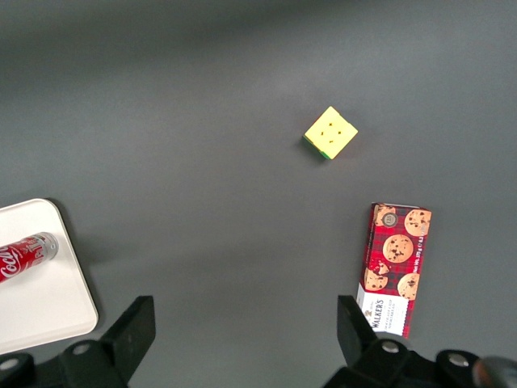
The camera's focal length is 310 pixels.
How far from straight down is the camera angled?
9°.

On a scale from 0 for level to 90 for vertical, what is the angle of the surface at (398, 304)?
0°.

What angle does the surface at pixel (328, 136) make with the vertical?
90°.

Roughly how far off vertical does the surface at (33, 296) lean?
89°.

